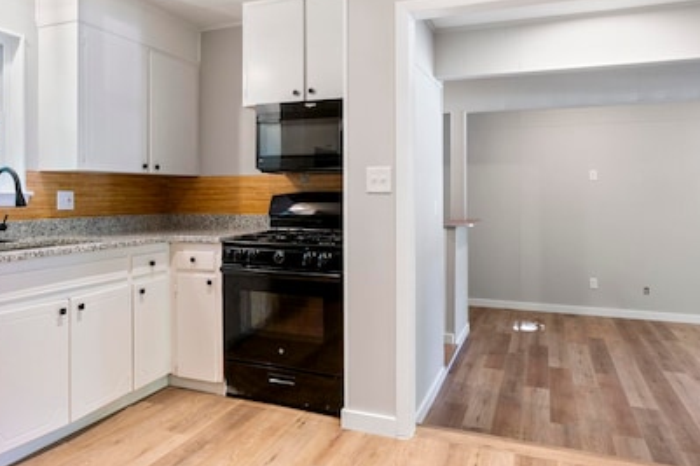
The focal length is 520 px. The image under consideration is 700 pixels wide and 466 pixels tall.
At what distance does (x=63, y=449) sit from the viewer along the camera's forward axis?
2.46 meters

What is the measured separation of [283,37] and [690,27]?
98.3 inches

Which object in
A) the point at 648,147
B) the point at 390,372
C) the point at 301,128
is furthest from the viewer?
the point at 648,147

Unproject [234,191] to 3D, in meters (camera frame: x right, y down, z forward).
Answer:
(-0.88, -0.32, 3.88)

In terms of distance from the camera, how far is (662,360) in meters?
4.11

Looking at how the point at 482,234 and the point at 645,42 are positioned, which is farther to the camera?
the point at 482,234

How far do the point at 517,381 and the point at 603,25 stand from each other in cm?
237

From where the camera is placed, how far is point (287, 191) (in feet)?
12.1

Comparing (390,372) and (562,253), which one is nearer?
(390,372)

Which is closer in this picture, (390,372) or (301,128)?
(390,372)

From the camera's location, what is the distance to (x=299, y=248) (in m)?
2.88

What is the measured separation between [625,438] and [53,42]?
12.5ft

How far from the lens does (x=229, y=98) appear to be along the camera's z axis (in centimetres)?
386

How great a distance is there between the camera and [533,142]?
18.9 feet

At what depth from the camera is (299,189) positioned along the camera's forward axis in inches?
144

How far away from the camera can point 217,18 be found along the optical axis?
3640 millimetres

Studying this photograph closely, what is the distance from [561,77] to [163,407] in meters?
4.17

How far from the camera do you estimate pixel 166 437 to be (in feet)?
8.51

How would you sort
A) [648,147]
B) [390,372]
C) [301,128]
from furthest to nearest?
[648,147] → [301,128] → [390,372]

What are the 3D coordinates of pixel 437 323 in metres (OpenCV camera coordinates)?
(0.55, 0.58, 3.42)

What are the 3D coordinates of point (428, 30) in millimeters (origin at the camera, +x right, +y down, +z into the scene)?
(485, -1270, 3233)

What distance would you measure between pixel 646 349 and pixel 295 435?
3.17 meters

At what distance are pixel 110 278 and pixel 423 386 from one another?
1825mm
